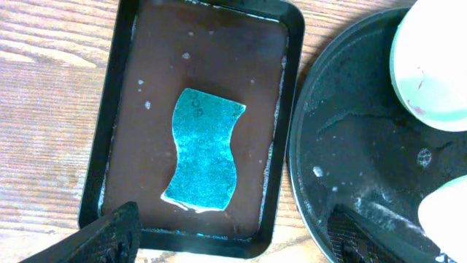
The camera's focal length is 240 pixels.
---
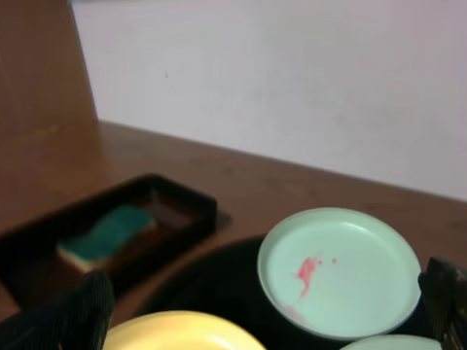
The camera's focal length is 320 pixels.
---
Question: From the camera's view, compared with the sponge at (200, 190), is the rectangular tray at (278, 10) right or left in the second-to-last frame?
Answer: Right

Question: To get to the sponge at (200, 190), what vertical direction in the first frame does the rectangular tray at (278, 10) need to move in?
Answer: Down

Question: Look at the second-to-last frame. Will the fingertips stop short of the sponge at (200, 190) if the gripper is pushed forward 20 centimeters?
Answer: No

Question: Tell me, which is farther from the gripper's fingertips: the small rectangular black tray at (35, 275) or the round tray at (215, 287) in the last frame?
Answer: The small rectangular black tray

